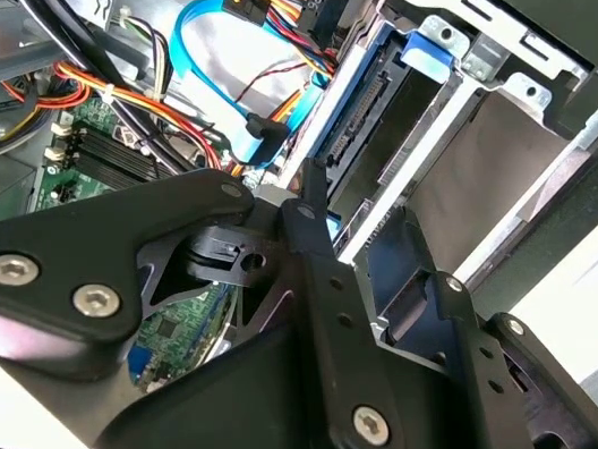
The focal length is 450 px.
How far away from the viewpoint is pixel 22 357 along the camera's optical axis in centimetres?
6.3

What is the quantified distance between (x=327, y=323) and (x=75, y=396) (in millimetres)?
40

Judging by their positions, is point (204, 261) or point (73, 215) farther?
point (204, 261)

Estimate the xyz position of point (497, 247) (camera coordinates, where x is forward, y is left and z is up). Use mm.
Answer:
(170, -77, -9)

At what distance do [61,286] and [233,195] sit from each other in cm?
4.9

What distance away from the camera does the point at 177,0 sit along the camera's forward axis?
0.295 meters

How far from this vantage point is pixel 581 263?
0.361 metres

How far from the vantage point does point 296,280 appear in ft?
0.306

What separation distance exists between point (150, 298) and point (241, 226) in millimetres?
26

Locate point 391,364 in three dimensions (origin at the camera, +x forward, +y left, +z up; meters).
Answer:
(0.085, -0.018, -0.027)

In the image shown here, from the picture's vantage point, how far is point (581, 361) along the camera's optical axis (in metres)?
0.413

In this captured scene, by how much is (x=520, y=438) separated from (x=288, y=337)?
0.143ft

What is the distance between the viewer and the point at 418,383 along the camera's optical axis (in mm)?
84

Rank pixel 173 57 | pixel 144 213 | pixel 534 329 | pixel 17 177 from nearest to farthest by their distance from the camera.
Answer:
pixel 144 213, pixel 173 57, pixel 17 177, pixel 534 329

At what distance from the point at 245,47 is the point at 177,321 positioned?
0.800 ft

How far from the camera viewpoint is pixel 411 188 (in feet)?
1.103

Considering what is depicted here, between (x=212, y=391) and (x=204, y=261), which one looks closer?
(x=212, y=391)

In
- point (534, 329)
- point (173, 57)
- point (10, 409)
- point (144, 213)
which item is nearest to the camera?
point (10, 409)

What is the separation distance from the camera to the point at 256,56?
305mm

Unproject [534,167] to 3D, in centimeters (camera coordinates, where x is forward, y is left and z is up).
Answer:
(17.7, -9.5, 2.3)

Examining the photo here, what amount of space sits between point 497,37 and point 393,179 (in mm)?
62

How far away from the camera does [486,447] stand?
0.223 ft

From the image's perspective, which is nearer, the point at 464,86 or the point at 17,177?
the point at 464,86
